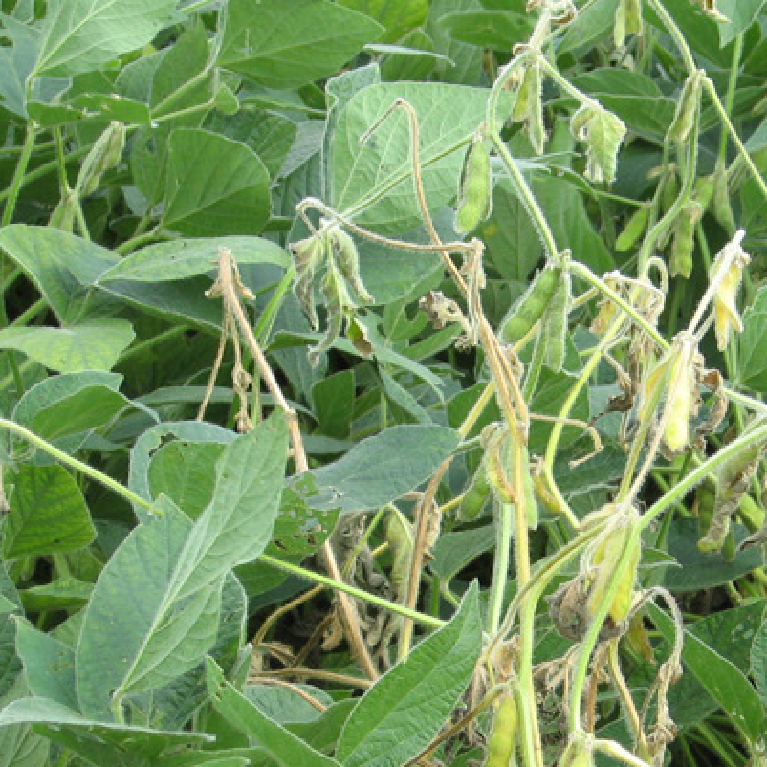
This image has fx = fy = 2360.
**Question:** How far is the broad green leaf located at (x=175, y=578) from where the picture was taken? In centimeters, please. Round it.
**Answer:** Depth: 77 cm.

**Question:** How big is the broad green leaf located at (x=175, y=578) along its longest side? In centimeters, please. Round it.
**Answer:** 11 cm, roughly.

